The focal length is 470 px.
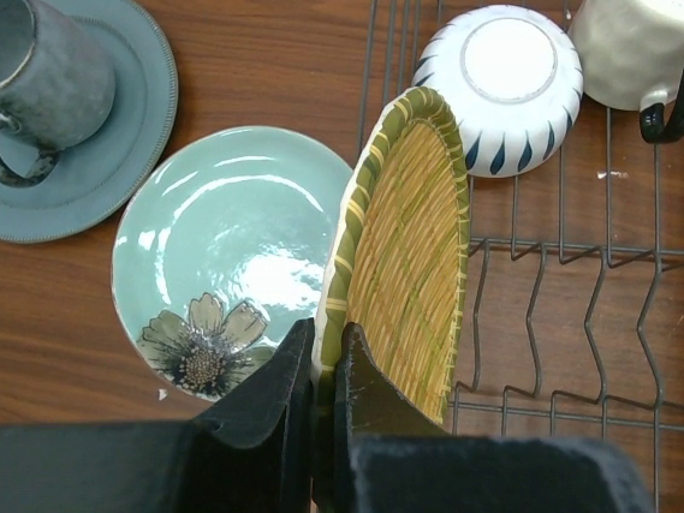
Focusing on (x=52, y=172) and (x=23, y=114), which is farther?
(x=52, y=172)

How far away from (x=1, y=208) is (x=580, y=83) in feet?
1.399

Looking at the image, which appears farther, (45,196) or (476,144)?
(45,196)

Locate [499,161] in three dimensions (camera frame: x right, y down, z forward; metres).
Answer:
(0.099, -0.060, 0.291)

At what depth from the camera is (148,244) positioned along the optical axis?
1.139 ft

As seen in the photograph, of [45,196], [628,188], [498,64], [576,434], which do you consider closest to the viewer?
[498,64]

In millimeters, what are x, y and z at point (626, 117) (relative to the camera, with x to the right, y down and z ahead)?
(208, -102, 333)

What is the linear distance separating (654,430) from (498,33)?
264 millimetres

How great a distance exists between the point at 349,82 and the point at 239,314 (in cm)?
19.6

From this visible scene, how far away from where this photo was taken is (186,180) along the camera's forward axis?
0.351 metres

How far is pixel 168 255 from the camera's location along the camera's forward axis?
1.143 ft

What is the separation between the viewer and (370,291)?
16.2 centimetres

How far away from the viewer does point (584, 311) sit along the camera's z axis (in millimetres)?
314

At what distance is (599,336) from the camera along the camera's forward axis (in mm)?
310

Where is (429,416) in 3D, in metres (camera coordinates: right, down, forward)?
(0.015, 0.027, 0.079)

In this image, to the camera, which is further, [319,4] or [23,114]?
[319,4]

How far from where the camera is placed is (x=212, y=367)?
32.9 cm

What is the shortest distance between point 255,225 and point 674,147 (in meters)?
0.307

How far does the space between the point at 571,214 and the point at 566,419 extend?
0.141 meters

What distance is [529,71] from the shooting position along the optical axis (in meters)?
0.269

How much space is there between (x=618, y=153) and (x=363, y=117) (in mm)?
187

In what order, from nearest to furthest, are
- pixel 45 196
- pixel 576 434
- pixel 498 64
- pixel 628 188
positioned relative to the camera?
pixel 498 64, pixel 576 434, pixel 628 188, pixel 45 196

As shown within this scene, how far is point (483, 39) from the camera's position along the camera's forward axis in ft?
0.903
